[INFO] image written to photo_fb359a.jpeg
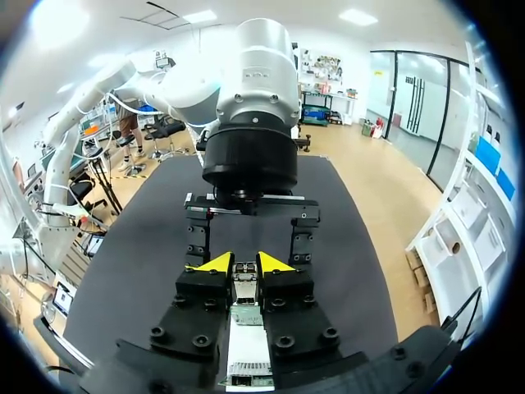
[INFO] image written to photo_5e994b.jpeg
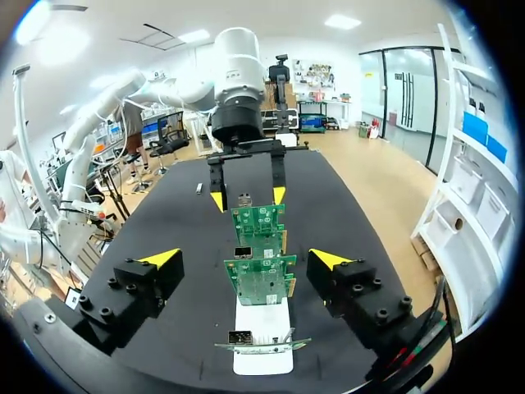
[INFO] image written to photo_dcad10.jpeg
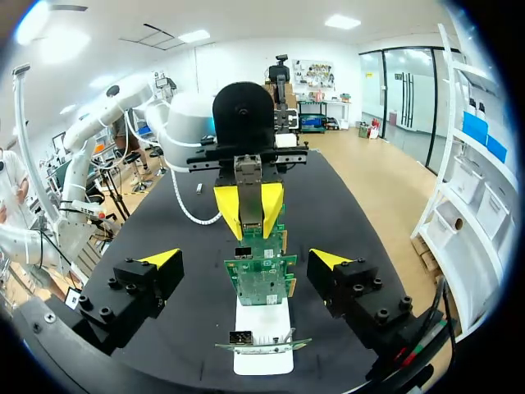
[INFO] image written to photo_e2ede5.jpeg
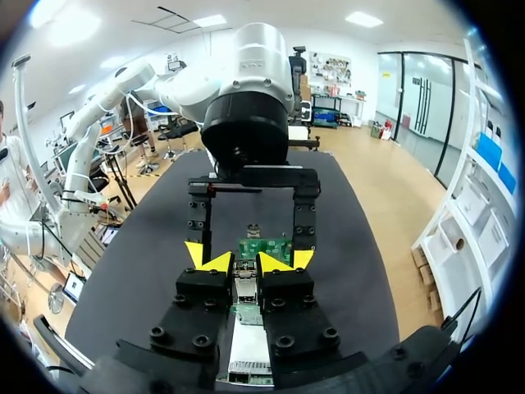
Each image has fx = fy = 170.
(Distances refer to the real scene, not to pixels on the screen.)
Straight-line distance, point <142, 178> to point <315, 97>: 372.9 cm.
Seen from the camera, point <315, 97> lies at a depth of 325.8 cm.
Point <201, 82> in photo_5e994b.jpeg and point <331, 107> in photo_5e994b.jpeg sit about 431.6 cm from each other.
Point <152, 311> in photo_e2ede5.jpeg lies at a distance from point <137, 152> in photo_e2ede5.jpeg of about 358.2 cm.
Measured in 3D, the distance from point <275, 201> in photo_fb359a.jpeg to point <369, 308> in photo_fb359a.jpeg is 28.0 cm.
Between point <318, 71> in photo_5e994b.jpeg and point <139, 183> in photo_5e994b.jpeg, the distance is 438.3 cm.
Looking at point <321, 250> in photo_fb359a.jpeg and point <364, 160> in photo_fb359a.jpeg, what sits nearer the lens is point <321, 250> in photo_fb359a.jpeg.
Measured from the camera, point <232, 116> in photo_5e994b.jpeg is 21.1 cm away.
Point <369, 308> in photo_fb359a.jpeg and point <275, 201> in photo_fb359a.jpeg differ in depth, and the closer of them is point <275, 201> in photo_fb359a.jpeg.
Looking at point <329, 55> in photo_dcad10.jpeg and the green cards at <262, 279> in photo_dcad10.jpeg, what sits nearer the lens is the green cards at <262, 279> in photo_dcad10.jpeg.
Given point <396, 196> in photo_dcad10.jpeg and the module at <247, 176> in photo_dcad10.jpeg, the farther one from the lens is point <396, 196> in photo_dcad10.jpeg.
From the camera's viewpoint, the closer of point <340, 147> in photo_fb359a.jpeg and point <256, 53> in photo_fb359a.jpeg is point <256, 53> in photo_fb359a.jpeg.
